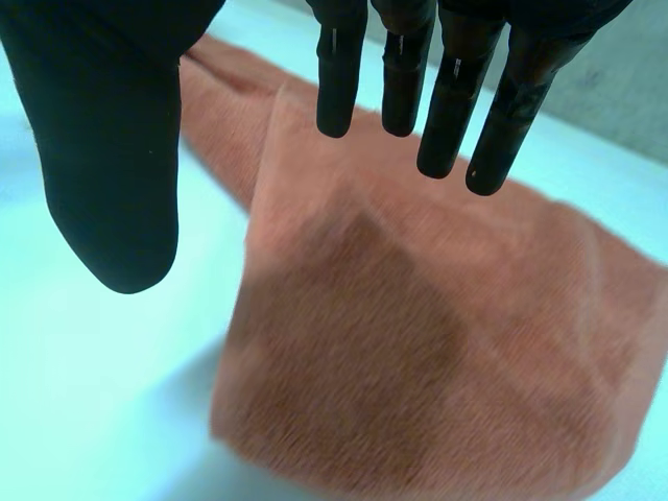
range to the point at column 106, row 470: 8.9 in
further back: the point at column 112, row 323 or the point at column 40, row 424: The point at column 112, row 323
distance from camera to the point at column 146, row 429: 9.5 in
closest between the point at column 641, row 170 and the point at column 187, row 414: The point at column 187, row 414
measured distance the point at column 641, row 170 to the point at column 40, row 424: 29.3 in
measured distance the point at column 187, row 414 to the point at column 576, row 129: 27.5 in
the point at column 576, row 129 depth estimate: 25.9 in
the point at column 106, row 470 distance from the point at column 146, row 429: 1.1 in
